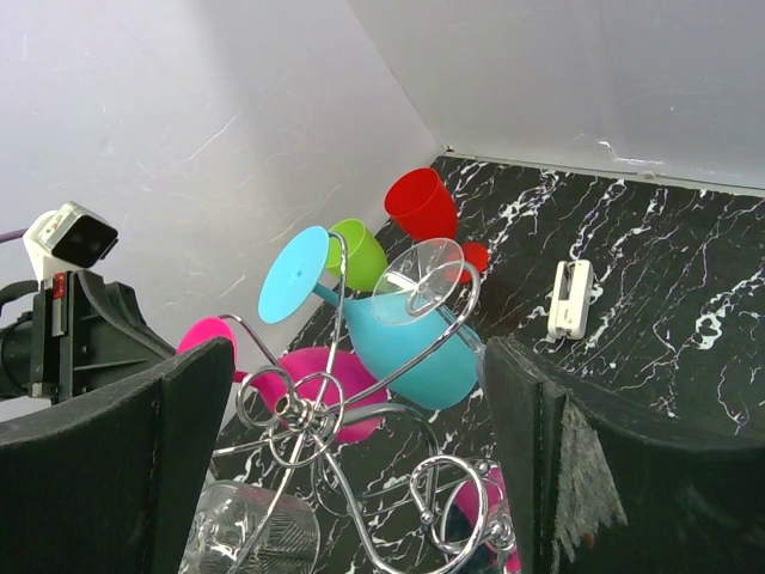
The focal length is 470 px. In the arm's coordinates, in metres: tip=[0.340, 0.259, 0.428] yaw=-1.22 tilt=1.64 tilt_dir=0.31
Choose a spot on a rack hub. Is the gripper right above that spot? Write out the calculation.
Rack hub: pixel (293, 414)
Spot straight below the gripper: below the image
Error right in the image ≈ -0.095 m
Error up in the image ≈ 0.039 m
Image right, in the arm's axes = (cos(yaw), sin(yaw)) = (cos(-1.22), sin(-1.22)) = (0.344, -0.939)
Image up, in the arm's axes = (-sin(yaw), cos(yaw)) = (0.939, 0.344)
Move = error right × image right + error up × image up = -0.095 × (0.344, -0.939) + 0.039 × (0.939, 0.344) = (0.004, 0.103) m
New position = tip + move = (0.340, 0.259) + (0.004, 0.103) = (0.344, 0.362) m
Distance to move = √(0.004² + 0.103²) = 0.103 m
Lined up (within 0.02 m)? 0.103 ≥ 0.02, so no
